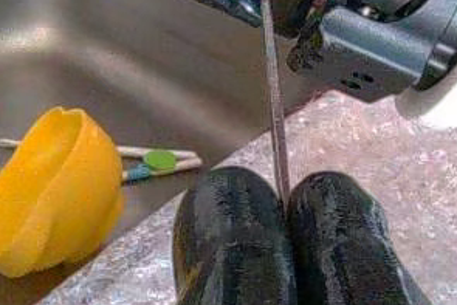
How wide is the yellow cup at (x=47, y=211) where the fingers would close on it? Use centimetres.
I'd say 10.6 cm.
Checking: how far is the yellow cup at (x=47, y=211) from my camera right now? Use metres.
Roughly 0.371 m.
